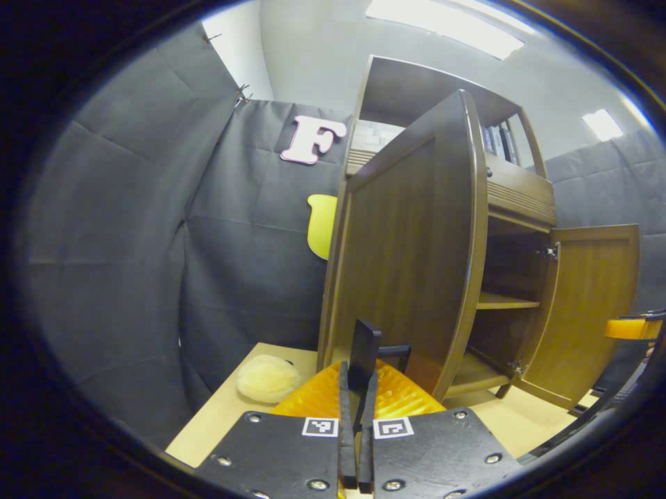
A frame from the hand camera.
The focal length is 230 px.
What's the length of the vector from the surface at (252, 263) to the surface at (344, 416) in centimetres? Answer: 96.0
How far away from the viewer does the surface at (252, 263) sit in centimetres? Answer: 95.7
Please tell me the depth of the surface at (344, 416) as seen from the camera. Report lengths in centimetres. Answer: 7.0
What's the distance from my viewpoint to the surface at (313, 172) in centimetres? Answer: 106.6
